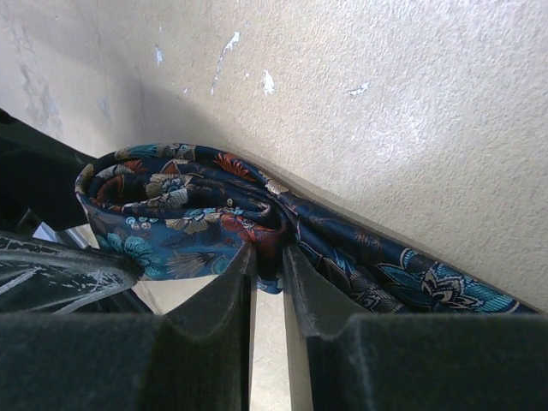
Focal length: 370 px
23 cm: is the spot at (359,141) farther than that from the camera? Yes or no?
no
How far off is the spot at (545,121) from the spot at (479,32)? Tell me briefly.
Estimated: 2.4 cm.
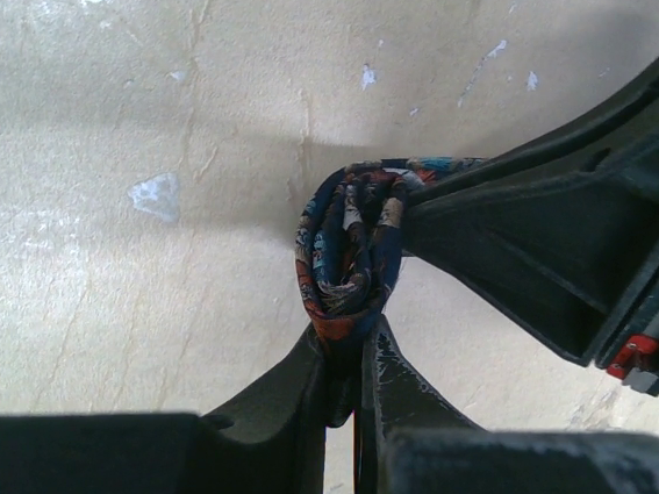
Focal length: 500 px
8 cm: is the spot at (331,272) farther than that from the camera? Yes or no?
yes
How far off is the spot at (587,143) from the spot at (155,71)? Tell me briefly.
Estimated: 13.6 cm.
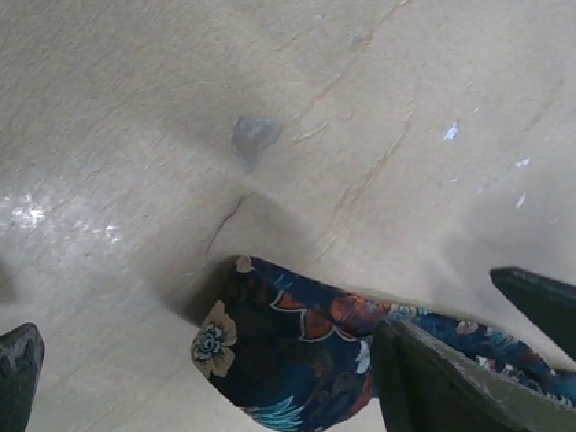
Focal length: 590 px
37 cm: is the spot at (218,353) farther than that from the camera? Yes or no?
no
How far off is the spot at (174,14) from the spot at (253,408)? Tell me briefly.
Estimated: 10.3 cm.
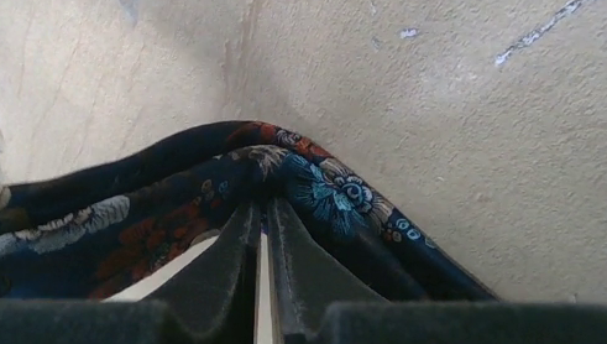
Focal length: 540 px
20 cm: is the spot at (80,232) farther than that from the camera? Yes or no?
no
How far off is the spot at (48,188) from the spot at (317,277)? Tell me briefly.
Estimated: 5.4 cm.
